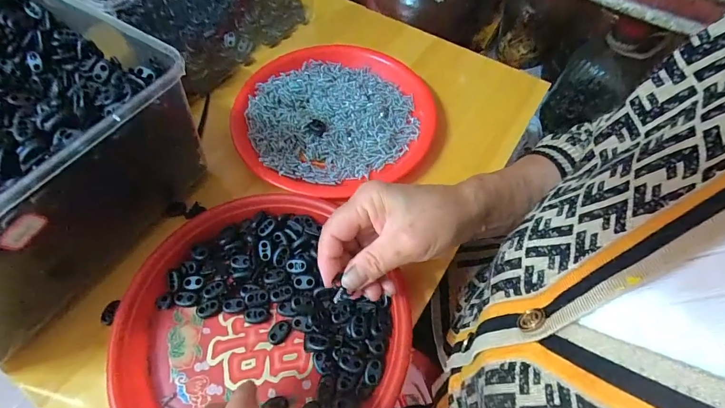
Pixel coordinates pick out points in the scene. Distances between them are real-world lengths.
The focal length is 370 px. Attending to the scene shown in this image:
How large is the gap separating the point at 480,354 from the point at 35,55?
46.5cm

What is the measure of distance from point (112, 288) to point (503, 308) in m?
0.344

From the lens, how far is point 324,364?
30.2 centimetres

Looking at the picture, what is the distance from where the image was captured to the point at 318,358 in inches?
12.00

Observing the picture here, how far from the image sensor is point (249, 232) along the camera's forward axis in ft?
1.138

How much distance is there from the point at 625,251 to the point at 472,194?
0.105 m

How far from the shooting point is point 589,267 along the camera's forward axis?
19.5cm

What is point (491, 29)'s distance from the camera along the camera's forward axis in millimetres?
1207

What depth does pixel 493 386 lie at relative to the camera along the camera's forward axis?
0.213 metres

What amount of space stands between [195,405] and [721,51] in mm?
414

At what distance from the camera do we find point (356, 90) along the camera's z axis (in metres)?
0.451

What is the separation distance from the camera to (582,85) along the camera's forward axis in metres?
0.914

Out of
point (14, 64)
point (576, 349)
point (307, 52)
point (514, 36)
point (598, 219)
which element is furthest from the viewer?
point (514, 36)

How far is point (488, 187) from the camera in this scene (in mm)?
289

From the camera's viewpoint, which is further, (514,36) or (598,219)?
(514,36)

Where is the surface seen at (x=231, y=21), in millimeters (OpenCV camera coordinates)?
(-178, -250, 499)

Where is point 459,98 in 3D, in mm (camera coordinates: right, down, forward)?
(135, -147, 511)

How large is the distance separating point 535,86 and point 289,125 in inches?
13.24

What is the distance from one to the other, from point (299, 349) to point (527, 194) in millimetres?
234

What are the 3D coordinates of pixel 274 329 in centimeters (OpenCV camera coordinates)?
(-7.6, 10.8, 31.6)

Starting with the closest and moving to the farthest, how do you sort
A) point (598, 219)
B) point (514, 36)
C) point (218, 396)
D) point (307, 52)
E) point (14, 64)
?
point (598, 219) < point (218, 396) < point (14, 64) < point (307, 52) < point (514, 36)

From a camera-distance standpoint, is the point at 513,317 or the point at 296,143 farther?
the point at 296,143

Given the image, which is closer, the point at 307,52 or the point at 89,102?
the point at 89,102
